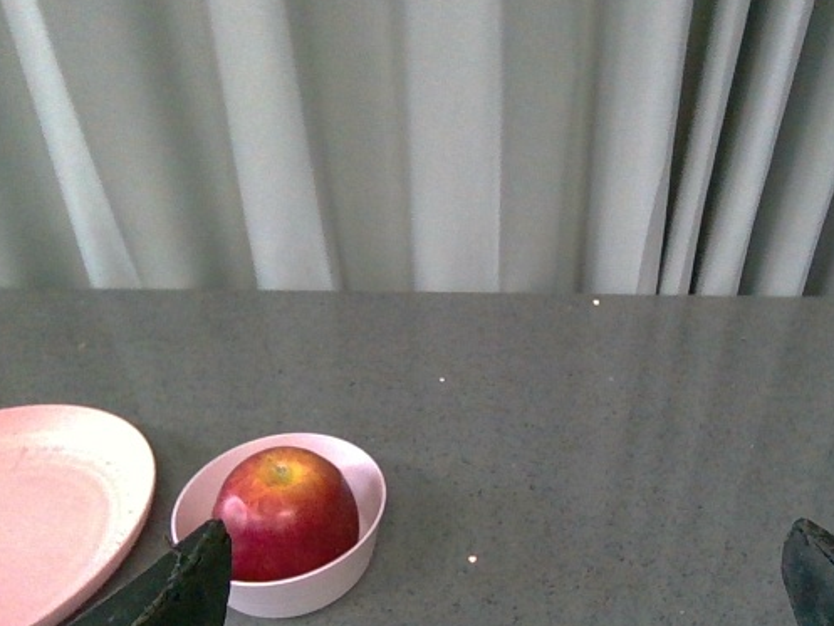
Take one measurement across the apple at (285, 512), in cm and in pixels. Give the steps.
Actual size ≈ 7.0 cm
Opposite edges: (266, 451), (304, 572)
Size in the image = sqrt((304 - 266)^2 + (572 - 451)^2) = 127 px
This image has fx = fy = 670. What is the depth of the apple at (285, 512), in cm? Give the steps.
Depth = focal length * actual size / size in the image = 670 * 7.0 / 127 = 36.9 cm
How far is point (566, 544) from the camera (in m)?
0.416
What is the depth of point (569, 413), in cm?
53.6
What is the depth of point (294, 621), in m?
0.368
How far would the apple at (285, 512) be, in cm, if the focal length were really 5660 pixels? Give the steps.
Depth = focal length * actual size / size in the image = 5660 * 7.0 / 127 = 312.0 cm
